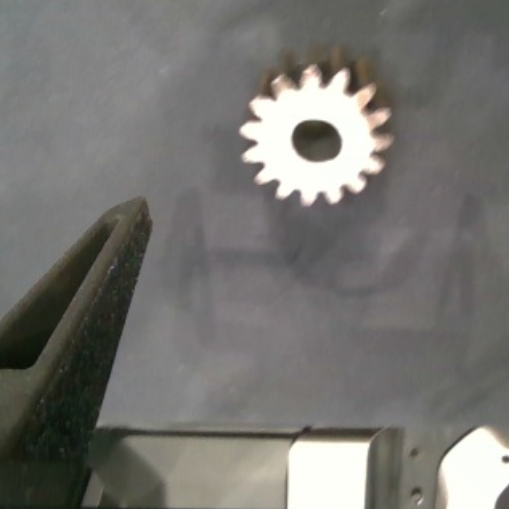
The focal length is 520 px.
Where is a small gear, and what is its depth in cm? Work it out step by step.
Position in the image: (304, 101)
Opposite edges: (308, 66), (322, 194)
Size in the image = √((322 - 308)² + (194 - 66)²) = 129 px
Actual size ≈ 3.7 cm
Depth = focal length × actual size / size in the image = 520 × 3.7 / 129 = 14.9 cm
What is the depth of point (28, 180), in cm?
18.2
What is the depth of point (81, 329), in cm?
8.5
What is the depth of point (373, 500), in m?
0.370
